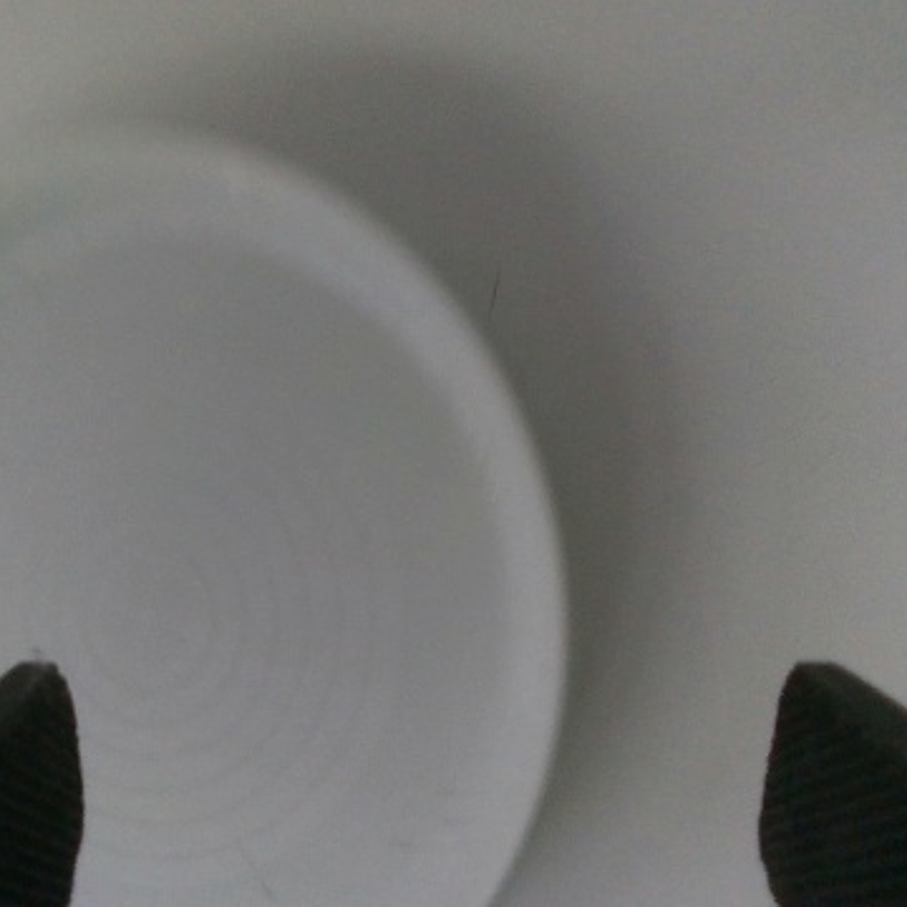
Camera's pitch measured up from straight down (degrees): 12
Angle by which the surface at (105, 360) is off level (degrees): 4
